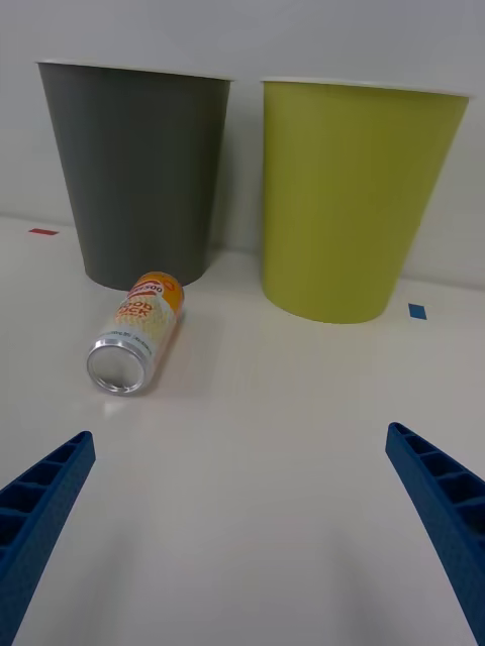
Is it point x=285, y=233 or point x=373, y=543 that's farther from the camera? point x=285, y=233
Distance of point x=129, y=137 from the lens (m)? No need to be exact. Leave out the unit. 0.37
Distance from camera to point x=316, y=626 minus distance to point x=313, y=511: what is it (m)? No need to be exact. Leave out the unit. -0.05
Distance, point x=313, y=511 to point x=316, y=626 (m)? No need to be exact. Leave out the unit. 0.06
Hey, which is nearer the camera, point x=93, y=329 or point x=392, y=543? point x=392, y=543
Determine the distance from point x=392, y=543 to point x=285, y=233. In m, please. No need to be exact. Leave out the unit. 0.29
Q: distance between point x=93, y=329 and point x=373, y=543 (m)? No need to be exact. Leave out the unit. 0.31
